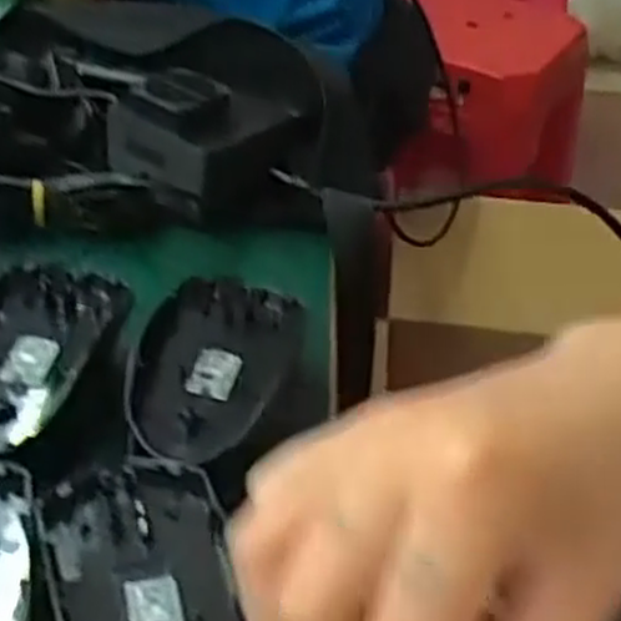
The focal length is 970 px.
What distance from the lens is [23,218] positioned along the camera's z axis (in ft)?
1.572

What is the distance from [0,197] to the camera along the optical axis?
0.475 metres

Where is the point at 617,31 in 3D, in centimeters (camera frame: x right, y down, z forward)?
(82.1, -74.7, 265.4)

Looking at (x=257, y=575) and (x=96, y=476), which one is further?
(x=96, y=476)

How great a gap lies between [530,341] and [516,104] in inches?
22.34

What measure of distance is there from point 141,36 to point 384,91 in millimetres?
709

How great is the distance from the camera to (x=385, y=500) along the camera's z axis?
0.218 meters

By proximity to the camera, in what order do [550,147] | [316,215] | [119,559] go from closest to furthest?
1. [119,559]
2. [316,215]
3. [550,147]

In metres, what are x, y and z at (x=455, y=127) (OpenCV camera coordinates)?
(0.223, -0.282, 1.511)

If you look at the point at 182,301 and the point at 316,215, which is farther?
the point at 316,215

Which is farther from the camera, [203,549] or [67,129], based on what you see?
[67,129]

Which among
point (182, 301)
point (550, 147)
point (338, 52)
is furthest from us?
point (550, 147)

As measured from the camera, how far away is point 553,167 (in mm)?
1646

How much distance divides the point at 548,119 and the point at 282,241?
3.721 ft

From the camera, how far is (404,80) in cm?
129.1

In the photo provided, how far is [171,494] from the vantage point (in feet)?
1.124

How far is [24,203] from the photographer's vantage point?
0.480 metres

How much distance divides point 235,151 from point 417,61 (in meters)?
0.828

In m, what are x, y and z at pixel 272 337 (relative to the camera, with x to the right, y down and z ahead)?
(-0.016, 0.011, 0.407)

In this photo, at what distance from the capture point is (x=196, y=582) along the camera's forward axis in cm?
31.5

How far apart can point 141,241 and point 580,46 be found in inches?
46.11

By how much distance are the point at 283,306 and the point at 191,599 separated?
15.6 cm

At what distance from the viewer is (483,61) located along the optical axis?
1.440 m
